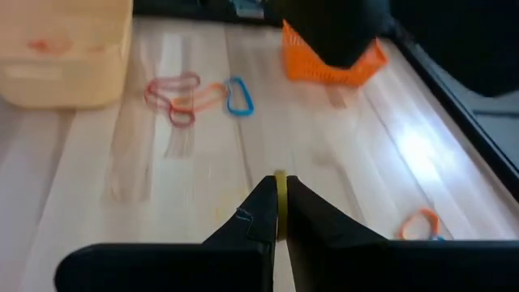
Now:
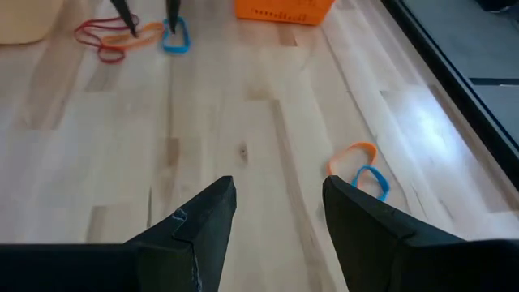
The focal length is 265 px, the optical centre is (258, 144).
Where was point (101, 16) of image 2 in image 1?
[163, 74]
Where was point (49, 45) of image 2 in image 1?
[120, 106]
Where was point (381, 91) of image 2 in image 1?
[428, 156]
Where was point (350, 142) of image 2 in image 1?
[413, 208]
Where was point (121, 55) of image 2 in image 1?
[191, 118]
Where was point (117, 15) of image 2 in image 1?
[178, 74]
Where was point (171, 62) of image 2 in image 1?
[239, 125]
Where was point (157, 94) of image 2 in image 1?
[234, 161]
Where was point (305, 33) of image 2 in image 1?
[351, 94]
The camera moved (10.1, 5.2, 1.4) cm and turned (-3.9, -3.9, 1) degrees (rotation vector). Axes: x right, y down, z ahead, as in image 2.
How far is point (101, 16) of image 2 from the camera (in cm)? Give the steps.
Same point in image 1: (163, 74)
Lens distortion: small
Without the rotation = (163, 74) rotated by (3.9, 3.9, -1) degrees = (180, 58)
Parallax in x = 180 - 101 = 79 px
Pixels from centre = 180 - 258 = -78 px
Depth = (focal length * move right - pixels from centre * move ahead) / parallax = (265 * 10.1 - (-78) * 1.4) / 79 = (2676.5 - (-109.2)) / 79 = 2785.7 / 79 = 35.3 cm
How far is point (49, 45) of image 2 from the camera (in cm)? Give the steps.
Same point in image 1: (120, 106)
Lens distortion: small
Without the rotation = (120, 106) rotated by (3.9, 3.9, -1) degrees = (140, 91)
Parallax in x = 140 - 49 = 91 px
Pixels from centre = 140 - 258 = -118 px
Depth = (focal length * move right - pixels from centre * move ahead) / parallax = (265 * 10.1 - (-118) * 1.4) / 91 = (2676.5 - (-165.2)) / 91 = 2841.7 / 91 = 31.2 cm
